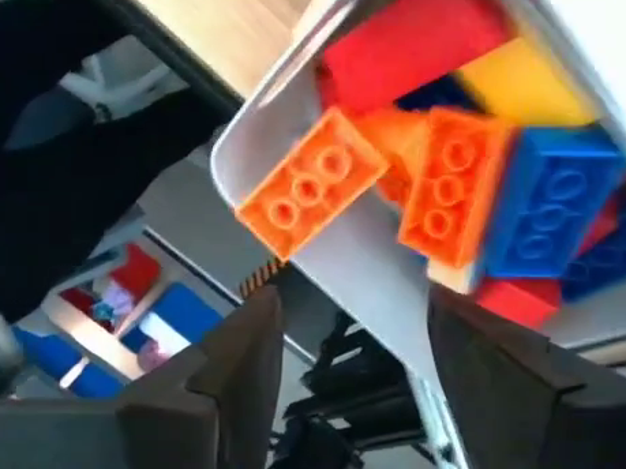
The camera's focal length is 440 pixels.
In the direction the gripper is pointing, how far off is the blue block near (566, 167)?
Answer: approx. 6.5 cm
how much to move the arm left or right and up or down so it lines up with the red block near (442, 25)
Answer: 2.9 cm to the right, 6.8 cm up
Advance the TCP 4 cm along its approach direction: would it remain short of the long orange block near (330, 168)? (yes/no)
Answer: yes
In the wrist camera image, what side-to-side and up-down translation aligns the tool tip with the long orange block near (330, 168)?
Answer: 0.6 cm to the left, 1.5 cm up
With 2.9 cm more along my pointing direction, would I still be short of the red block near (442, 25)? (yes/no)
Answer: yes
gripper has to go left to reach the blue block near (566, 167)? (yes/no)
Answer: no
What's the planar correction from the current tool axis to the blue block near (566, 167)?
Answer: 8.0 cm to the right, 2.1 cm up
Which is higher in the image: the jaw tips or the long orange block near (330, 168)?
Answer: the long orange block near (330, 168)
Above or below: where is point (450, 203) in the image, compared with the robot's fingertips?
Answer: above
